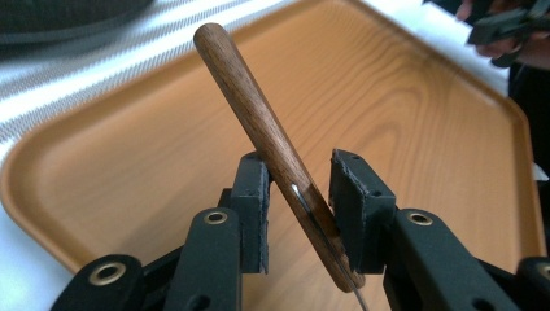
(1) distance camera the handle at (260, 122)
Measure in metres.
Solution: about 0.088 m
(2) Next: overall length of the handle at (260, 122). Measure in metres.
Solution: about 0.096 m
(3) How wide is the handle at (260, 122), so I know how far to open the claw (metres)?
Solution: about 0.011 m
